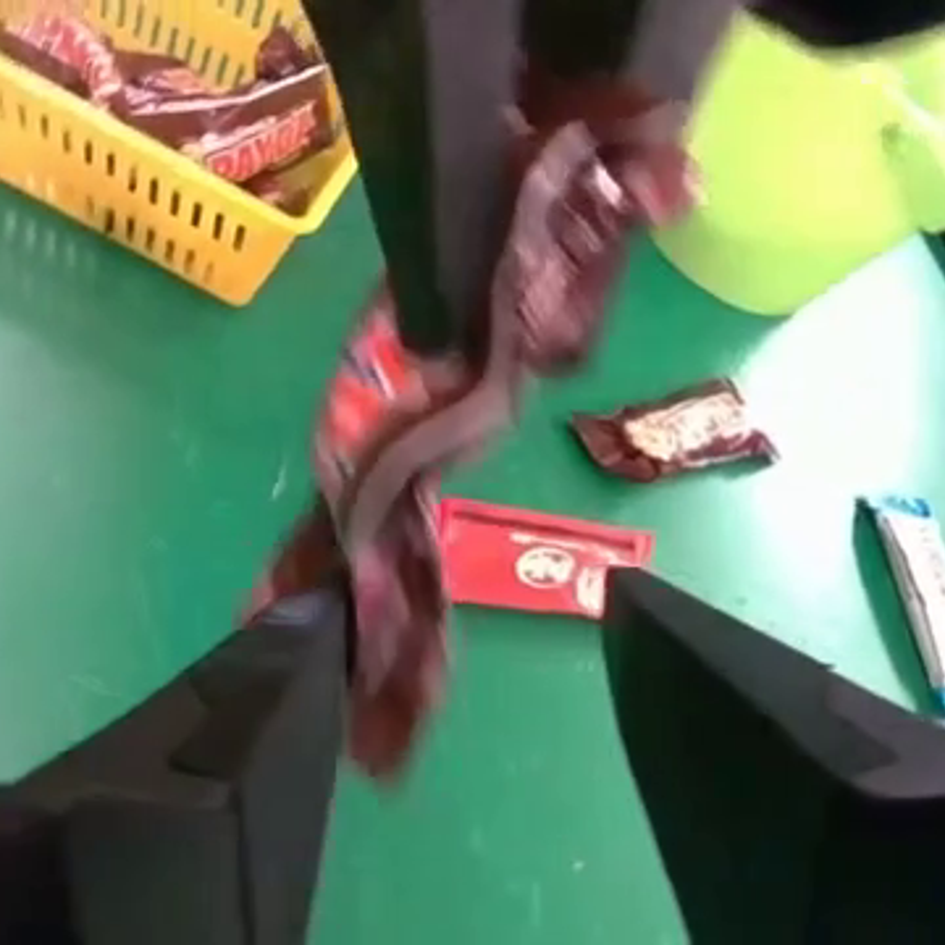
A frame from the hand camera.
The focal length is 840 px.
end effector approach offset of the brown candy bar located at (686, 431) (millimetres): 213
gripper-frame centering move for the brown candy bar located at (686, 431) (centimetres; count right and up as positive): [9.2, -4.5]
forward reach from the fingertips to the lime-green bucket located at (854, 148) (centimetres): 23.1
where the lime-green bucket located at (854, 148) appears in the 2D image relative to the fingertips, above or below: above
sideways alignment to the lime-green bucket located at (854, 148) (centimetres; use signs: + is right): 14.8
